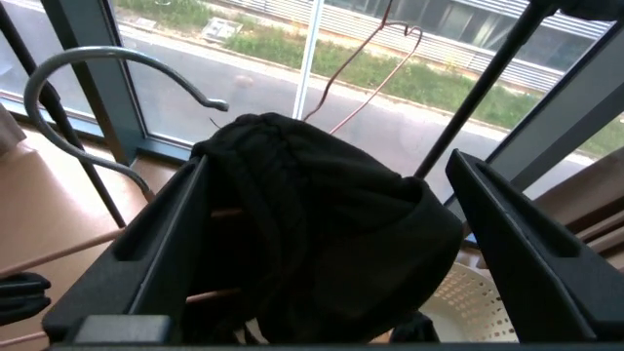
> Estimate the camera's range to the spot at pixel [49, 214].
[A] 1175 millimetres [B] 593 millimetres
A
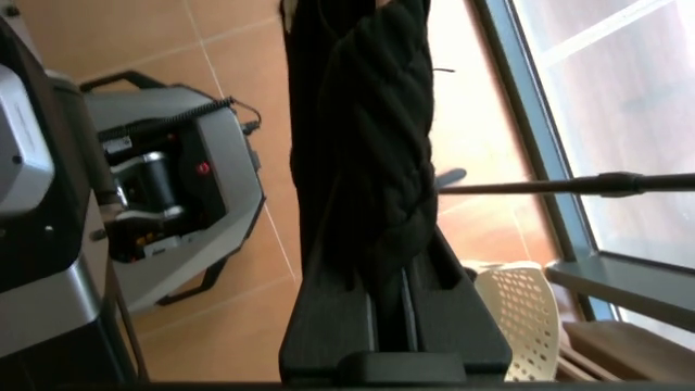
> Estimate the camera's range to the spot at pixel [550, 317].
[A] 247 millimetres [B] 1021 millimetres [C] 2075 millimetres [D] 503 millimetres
B
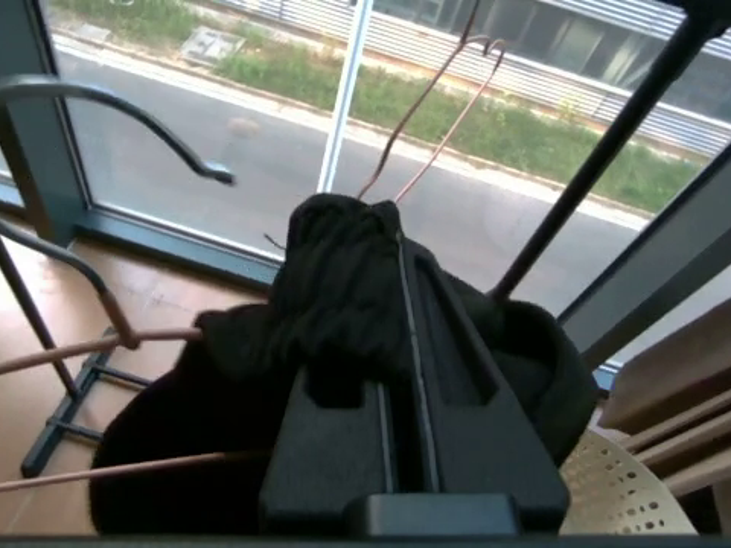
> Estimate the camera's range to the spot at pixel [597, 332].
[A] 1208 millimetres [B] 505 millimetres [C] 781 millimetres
A
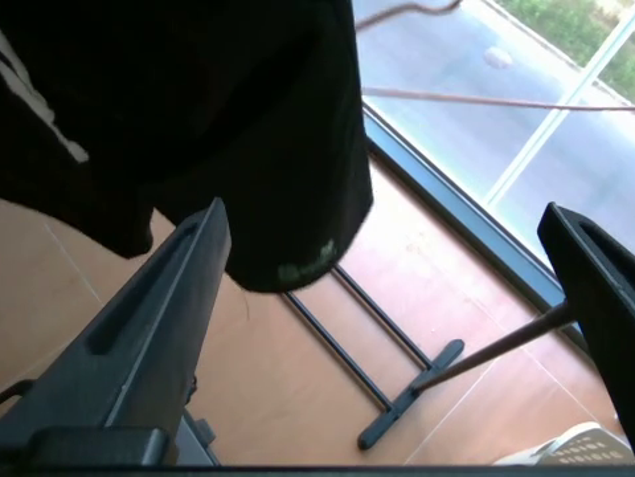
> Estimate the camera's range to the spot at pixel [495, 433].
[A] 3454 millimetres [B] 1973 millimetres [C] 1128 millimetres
C
